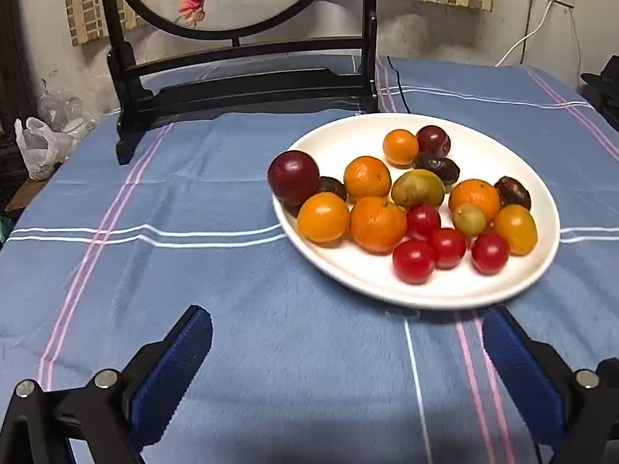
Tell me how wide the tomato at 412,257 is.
Roughly 2.9 centimetres.
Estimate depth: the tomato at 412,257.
Roughly 21.9 centimetres.
